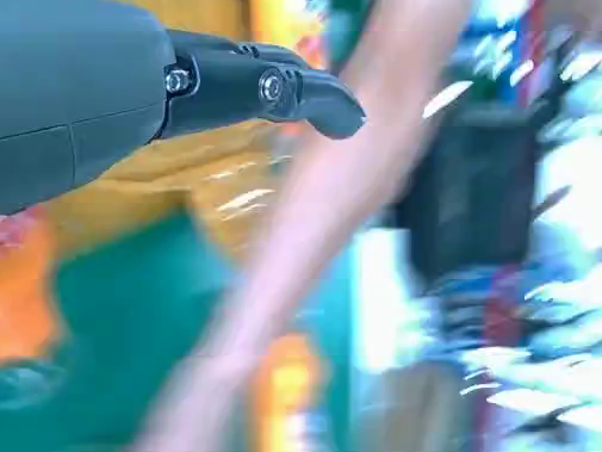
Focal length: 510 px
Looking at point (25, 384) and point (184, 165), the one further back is point (184, 165).
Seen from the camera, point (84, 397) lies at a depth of 370 mm.
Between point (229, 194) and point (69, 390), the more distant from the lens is point (229, 194).
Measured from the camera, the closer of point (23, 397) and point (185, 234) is point (23, 397).
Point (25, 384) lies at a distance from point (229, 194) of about 248 mm.
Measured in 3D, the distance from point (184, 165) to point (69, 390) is 215 mm.
